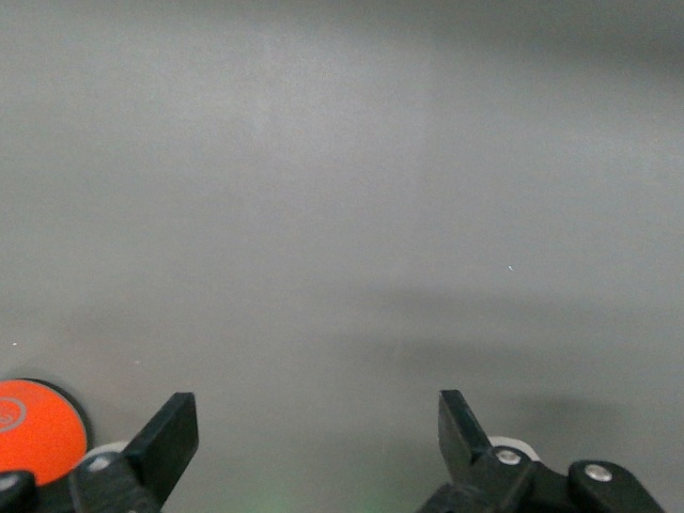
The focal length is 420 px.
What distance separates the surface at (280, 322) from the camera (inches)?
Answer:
Depth: 23.0 inches.
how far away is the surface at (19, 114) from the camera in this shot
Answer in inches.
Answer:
Looks like 21.4 inches.
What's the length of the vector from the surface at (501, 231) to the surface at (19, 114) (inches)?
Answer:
Estimated: 25.8 inches.
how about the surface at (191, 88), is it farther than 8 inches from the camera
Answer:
yes
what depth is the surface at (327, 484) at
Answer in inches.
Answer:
The surface at (327, 484) sits about 24.8 inches away.
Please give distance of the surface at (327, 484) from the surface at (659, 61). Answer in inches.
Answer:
roughly 28.6 inches
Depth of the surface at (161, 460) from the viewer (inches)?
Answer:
4.9 inches or so.
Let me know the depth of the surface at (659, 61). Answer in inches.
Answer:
19.8 inches.
